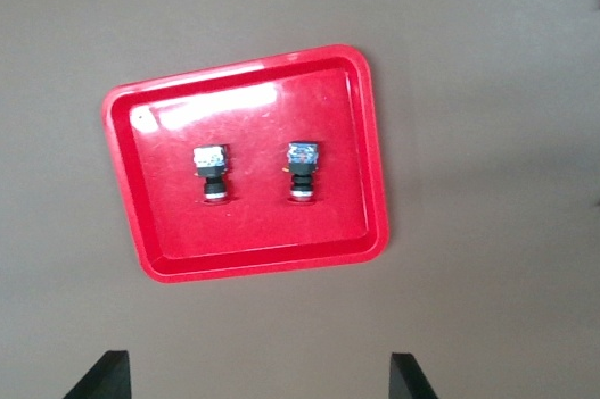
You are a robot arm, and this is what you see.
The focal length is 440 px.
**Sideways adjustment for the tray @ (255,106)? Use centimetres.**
3.1 left

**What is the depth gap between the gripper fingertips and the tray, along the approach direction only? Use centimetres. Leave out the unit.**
40.6

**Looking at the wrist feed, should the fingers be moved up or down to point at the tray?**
up

